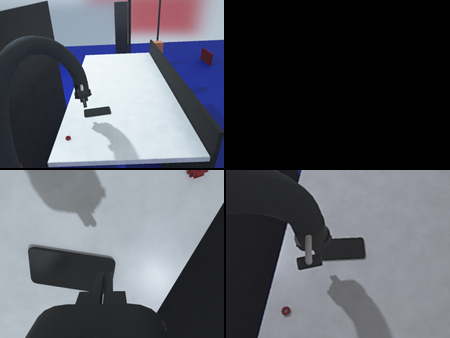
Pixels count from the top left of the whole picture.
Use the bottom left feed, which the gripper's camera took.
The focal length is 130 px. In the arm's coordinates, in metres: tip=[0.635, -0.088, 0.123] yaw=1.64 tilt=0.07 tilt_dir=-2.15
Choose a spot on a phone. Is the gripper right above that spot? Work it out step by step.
Phone: at (67, 268)
Going straight down, the gripper lands at: (109, 252)
Gap right in the image ≈ -0.078 m
Gap up in the image ≈ -0.030 m
Image right, in the arm's axes = (cos(yaw), sin(yaw)) = (cos(1.64), sin(1.64)) = (-0.069, 0.998)
Image up, in the arm's axes = (-sin(yaw), cos(yaw)) = (-0.998, -0.069)
Move = gap right × image right + gap up × image up = -0.078 × (-0.069, 0.998) + (-0.030) × (-0.998, -0.069) = (0.035, -0.076) m
New position = tip + move = (0.635, -0.088) + (0.035, -0.076) = (0.670, -0.164) m
Distance to move = √(0.035² + (-0.076)²) = 0.084 m
Lined up (within 0.02 m)? 0.084 ≥ 0.02, so no
